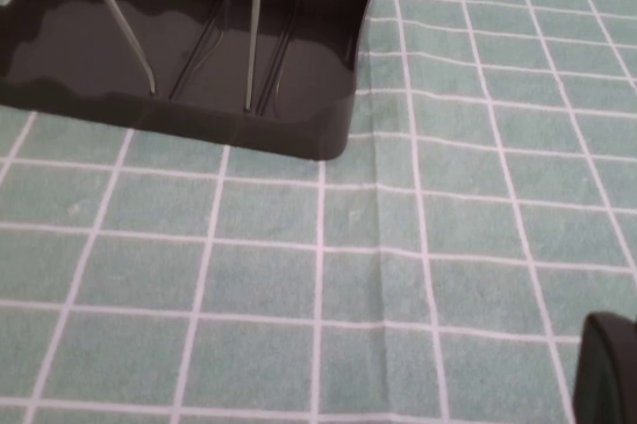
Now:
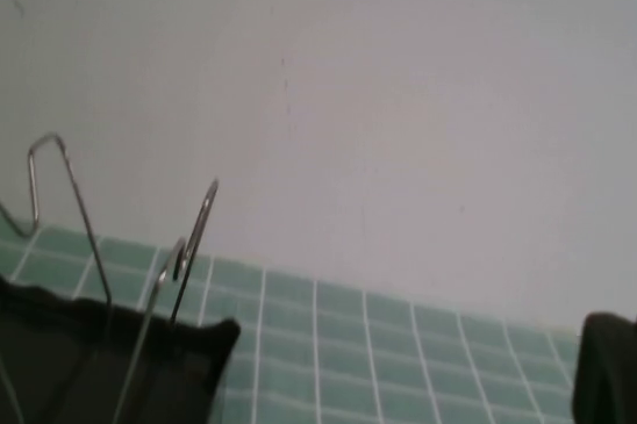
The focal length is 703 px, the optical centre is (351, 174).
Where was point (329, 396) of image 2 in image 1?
[489, 53]
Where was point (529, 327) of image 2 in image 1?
out of view
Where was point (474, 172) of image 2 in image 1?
out of view
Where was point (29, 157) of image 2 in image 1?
out of view
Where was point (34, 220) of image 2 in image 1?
out of view
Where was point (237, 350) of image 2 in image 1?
[374, 12]
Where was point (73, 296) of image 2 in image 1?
out of view
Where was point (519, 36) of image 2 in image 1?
out of view
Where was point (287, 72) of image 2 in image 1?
out of view
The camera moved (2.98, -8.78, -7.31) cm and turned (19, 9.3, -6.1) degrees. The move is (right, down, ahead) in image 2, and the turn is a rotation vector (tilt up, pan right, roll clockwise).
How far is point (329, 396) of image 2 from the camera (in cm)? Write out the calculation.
Match in image 1: (489, 53)
Lens distortion: small
Without the rotation = (489, 53) rotated by (-19, -9.3, 6.1) degrees = (372, 298)
Disparity in y = 298 - 396 = -98 px
Pixels from centre = 298 - 174 = 124 px
Depth = (focal length · move down - pixels from centre · move ahead) / disparity = (703 · (-8.78) - 124 · (-7.31)) / (-98) = (-6172.34 - (-906.44)) / (-98) = -5265.9 / (-98) = 53.7 cm
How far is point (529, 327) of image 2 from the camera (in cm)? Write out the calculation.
Match in image 1: out of view, so can't triangulate
Depth ≈ 73.5 cm
